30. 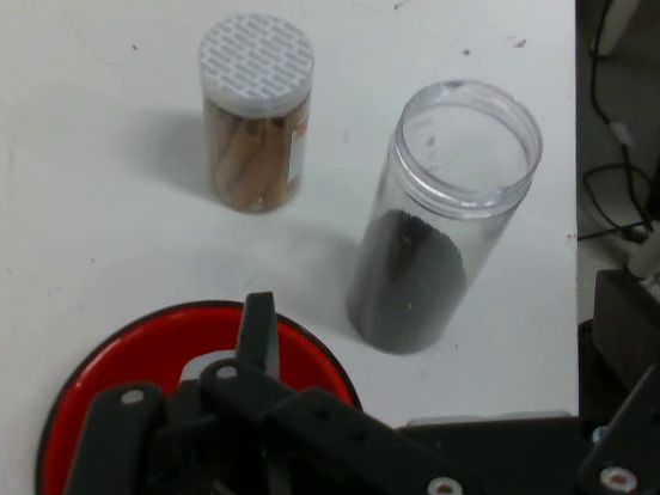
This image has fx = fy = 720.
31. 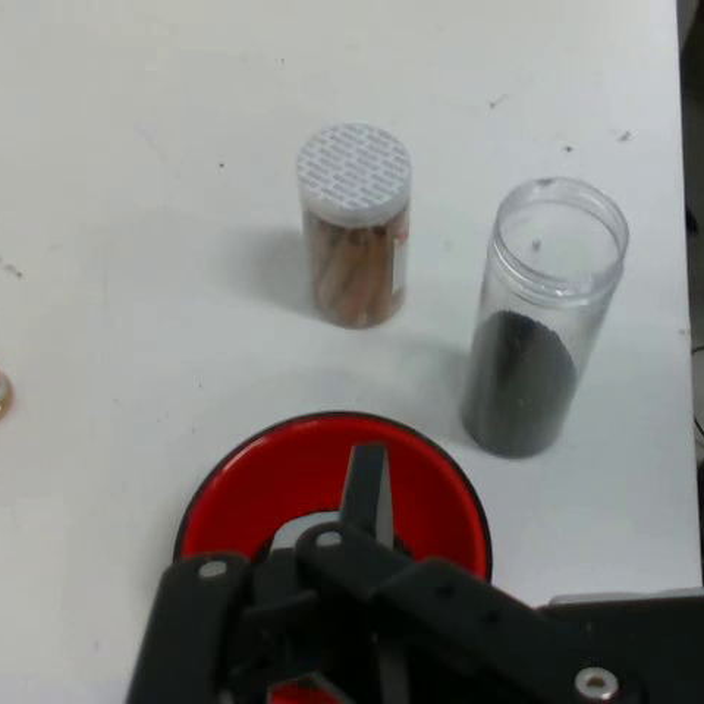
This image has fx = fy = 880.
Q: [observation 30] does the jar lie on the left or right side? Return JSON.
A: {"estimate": "right"}
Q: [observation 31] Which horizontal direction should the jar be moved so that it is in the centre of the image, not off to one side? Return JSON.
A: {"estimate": "left"}
